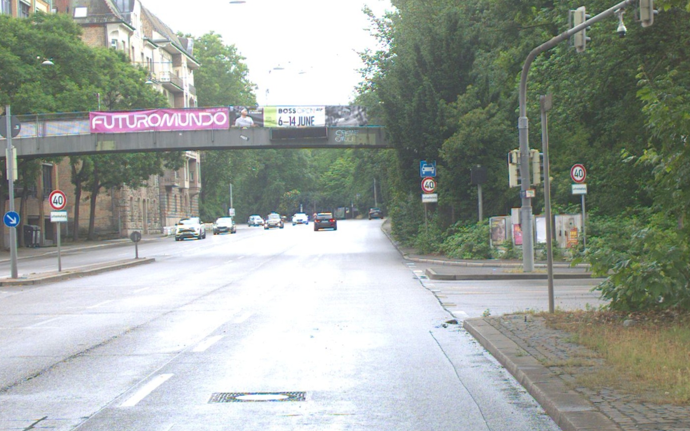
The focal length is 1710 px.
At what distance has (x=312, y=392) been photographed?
49.8ft

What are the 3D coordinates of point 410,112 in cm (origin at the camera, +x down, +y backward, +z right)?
(-383, -6434, 247)

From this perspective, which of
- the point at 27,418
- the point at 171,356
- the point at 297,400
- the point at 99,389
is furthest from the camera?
the point at 171,356

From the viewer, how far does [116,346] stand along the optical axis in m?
21.2

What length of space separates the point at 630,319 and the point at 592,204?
3303 centimetres

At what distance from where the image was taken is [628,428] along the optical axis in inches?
442

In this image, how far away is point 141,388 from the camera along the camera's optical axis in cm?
1559

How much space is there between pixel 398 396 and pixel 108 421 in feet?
8.89

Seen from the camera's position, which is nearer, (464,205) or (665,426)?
(665,426)

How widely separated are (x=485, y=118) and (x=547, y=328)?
3978 cm

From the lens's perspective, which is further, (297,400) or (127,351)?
(127,351)

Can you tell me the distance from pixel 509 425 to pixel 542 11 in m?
58.1

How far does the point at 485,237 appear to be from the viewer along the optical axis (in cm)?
5717

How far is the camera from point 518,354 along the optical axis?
1758 cm

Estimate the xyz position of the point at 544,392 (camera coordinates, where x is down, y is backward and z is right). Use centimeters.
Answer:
(145, -1409, 164)

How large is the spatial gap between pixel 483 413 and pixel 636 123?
2021 inches

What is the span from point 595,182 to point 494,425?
41526 mm

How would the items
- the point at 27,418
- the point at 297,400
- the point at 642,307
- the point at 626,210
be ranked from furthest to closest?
the point at 626,210 > the point at 642,307 > the point at 297,400 > the point at 27,418

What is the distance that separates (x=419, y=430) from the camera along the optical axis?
486 inches

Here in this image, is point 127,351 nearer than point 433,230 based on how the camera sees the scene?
Yes

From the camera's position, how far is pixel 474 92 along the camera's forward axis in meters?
64.3

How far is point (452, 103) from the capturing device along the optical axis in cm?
6226

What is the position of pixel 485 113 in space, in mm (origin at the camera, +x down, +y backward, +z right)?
(-3584, -60551, 4970)
